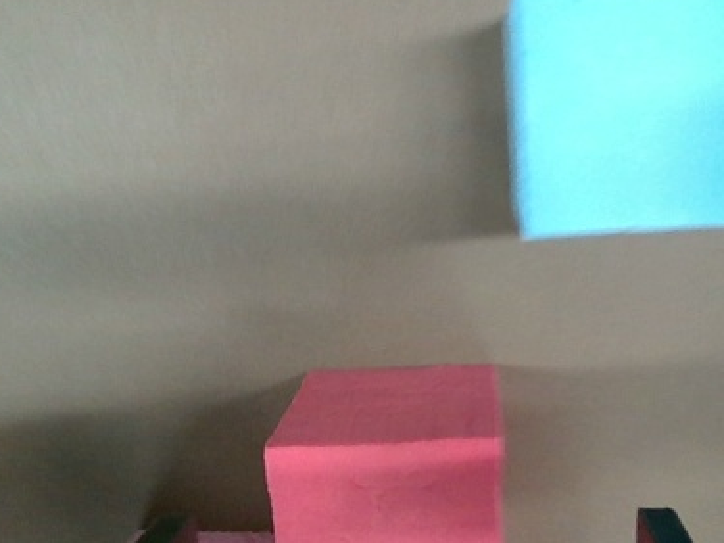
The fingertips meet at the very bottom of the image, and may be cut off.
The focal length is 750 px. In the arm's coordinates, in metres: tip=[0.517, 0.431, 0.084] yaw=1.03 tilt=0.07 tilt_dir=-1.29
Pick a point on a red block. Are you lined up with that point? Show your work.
Red block: at (383, 457)
Spot straight below the gripper: (427, 478)
Error right in the image ≈ -0.010 m
Error up in the image ≈ 0.005 m
Image right, in the arm's axes = (cos(yaw), sin(yaw)) = (cos(1.03), sin(1.03)) = (0.515, 0.857)
Image up, in the arm's axes = (-sin(yaw), cos(yaw)) = (-0.857, 0.515)
Move = error right * image right + error up * image up = -0.010 * (0.515, 0.857) + 0.005 * (-0.857, 0.515) = (-0.009, -0.006) m
Target = tip + move = (0.517, 0.431) + (-0.009, -0.006) = (0.508, 0.425) m
Distance to move = sqrt((-0.009)^2 + (-0.006)^2) = 0.011 m
Lined up (within 0.02 m)? 0.011 < 0.02, so yes
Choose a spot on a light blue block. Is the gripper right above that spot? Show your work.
Light blue block: at (648, 70)
Spot straight below the gripper: (427, 478)
Error right in the image ≈ 0.052 m
Error up in the image ≈ 0.099 m
Image right, in the arm's axes = (cos(yaw), sin(yaw)) = (cos(1.03), sin(1.03)) = (0.515, 0.857)
Image up, in the arm's axes = (-sin(yaw), cos(yaw)) = (-0.857, 0.515)
Move = error right * image right + error up * image up = 0.052 * (0.515, 0.857) + 0.099 * (-0.857, 0.515) = (-0.058, 0.096) m
Target = tip + move = (0.517, 0.431) + (-0.058, 0.096) = (0.459, 0.527) m
Distance to move = sqrt((-0.058)^2 + 0.096^2) = 0.112 m
Lined up (within 0.02 m)? 0.112 >= 0.02, so no
